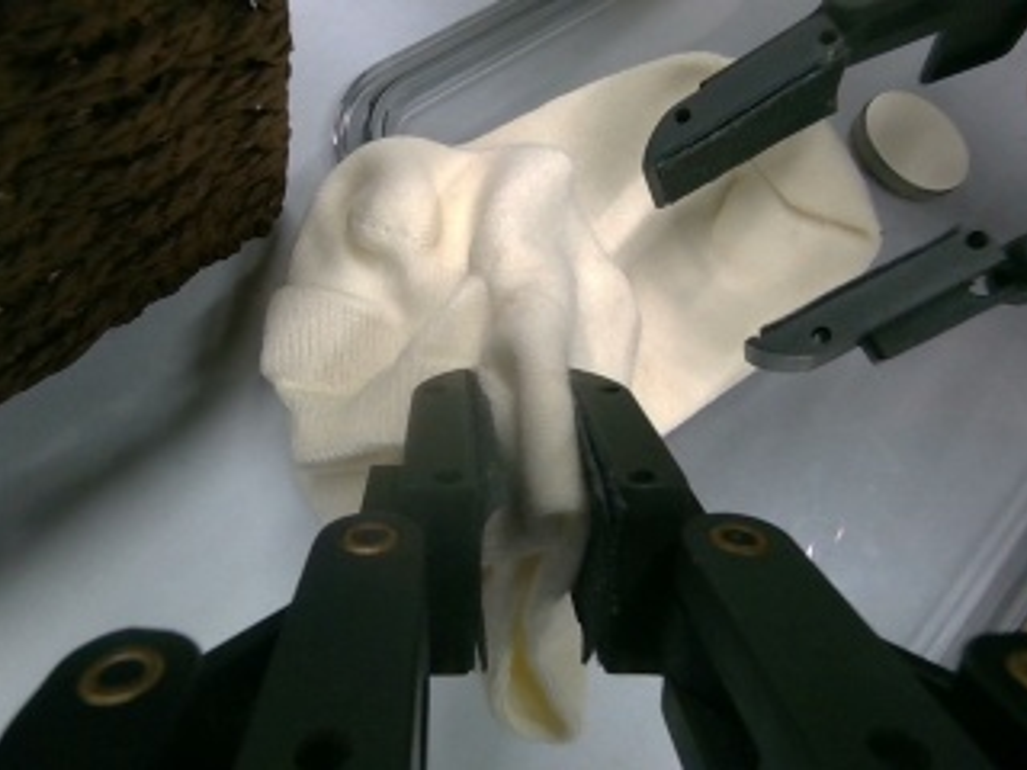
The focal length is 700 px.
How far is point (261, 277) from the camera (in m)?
0.153
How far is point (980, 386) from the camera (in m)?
0.190
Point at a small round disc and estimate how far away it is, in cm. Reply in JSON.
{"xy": [909, 145], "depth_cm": 20.4}
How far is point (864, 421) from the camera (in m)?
0.178
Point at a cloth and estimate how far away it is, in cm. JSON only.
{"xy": [492, 261], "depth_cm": 11.2}
